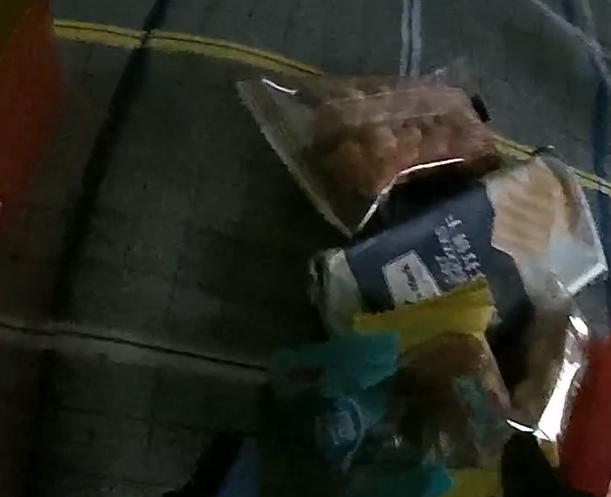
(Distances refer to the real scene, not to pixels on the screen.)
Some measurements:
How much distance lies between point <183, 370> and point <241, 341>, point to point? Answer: 1.9 cm
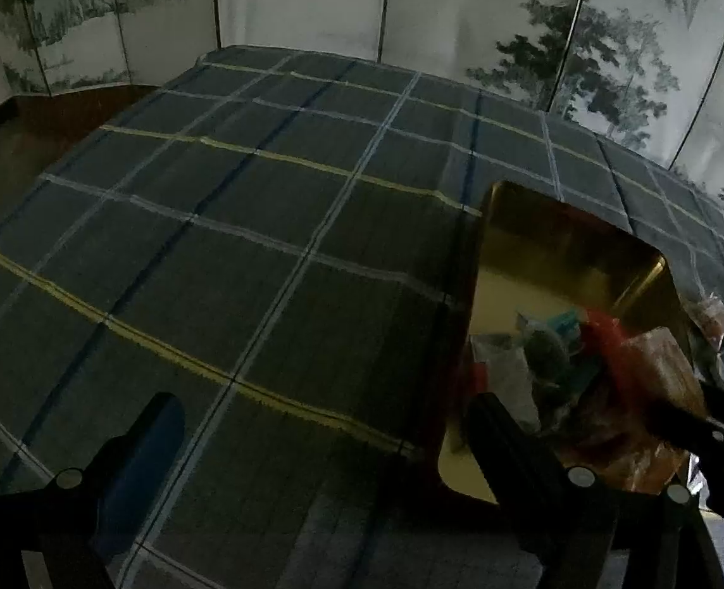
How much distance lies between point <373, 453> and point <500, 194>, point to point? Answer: 21.5 cm
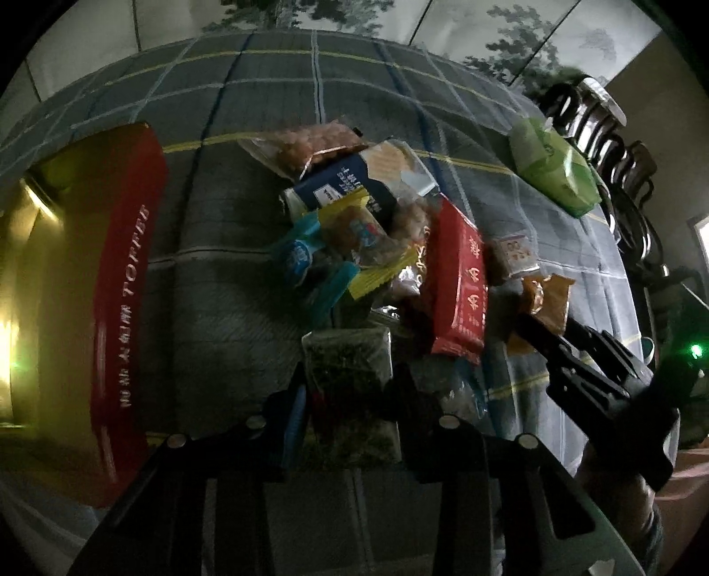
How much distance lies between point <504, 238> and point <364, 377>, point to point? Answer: 16.8 cm
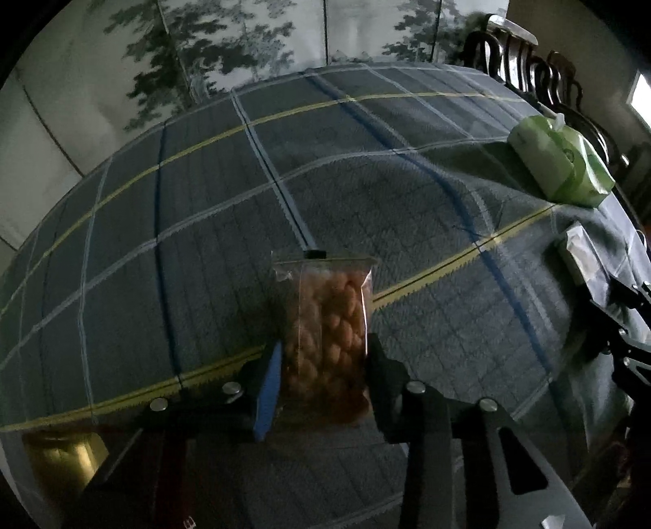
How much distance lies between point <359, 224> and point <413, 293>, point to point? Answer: 5.6 cm
